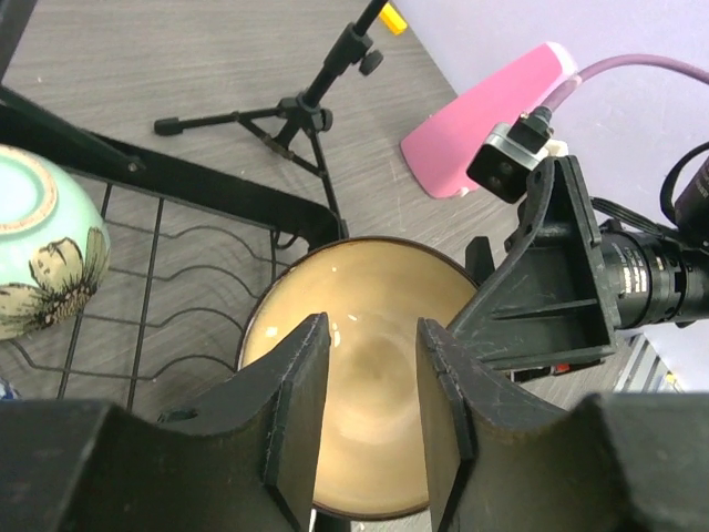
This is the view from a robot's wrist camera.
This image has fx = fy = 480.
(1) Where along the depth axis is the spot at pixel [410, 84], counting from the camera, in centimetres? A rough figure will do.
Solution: 68 centimetres
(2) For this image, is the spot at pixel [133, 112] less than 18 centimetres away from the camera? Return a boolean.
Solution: false
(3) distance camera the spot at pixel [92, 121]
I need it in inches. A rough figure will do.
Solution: 16 inches
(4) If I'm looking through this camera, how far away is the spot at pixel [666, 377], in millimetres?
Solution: 703 millimetres
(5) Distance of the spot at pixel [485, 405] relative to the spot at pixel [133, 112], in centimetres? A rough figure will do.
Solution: 43 centimetres
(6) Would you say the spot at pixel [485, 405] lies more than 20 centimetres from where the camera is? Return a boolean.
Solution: false
